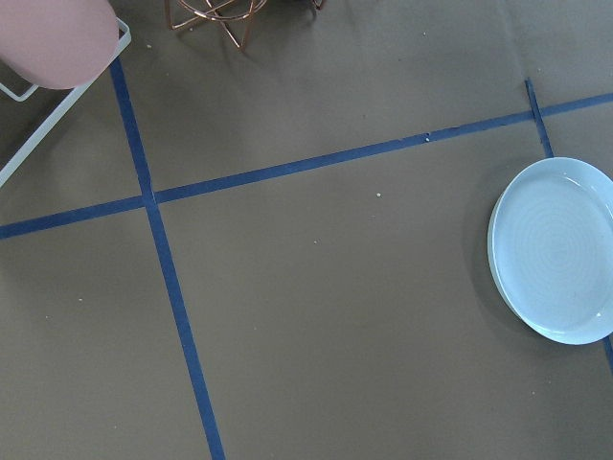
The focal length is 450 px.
(1) From the viewpoint of this shot, is pixel <50, 260> under 57cm away?
[a] No [b] Yes
Solution: b
(2) Say the depth of pixel <206, 34>.
[a] 39cm [b] 19cm
Solution: a
(3) I need to know if pixel <253, 321> is closer than 50cm to the camera.
[a] No [b] Yes
Solution: b
(4) What is the depth value of pixel <296, 442>?
[a] 17cm [b] 37cm [c] 79cm [d] 8cm
Solution: b
(5) In this picture, how far from the camera is pixel <91, 104>?
[a] 16cm [b] 36cm
Solution: b
